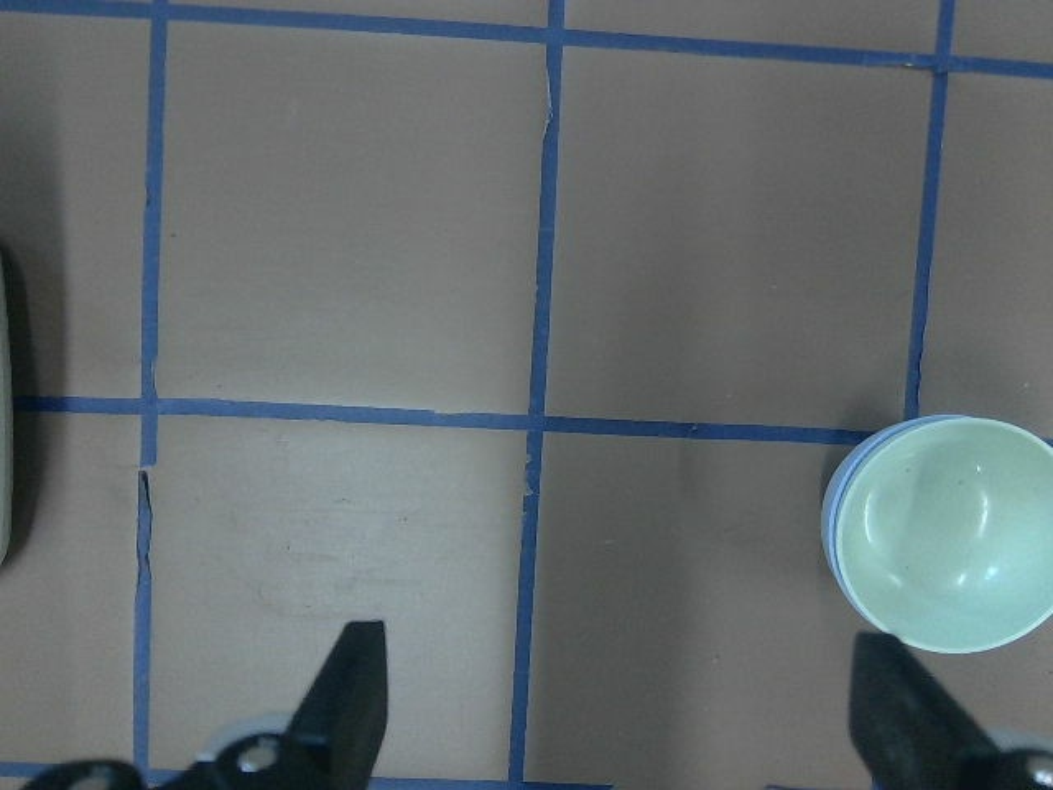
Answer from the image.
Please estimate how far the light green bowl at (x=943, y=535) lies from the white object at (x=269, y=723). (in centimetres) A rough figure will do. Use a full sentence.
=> Going straight from the light green bowl at (x=943, y=535) to the white object at (x=269, y=723) covers 45 centimetres.
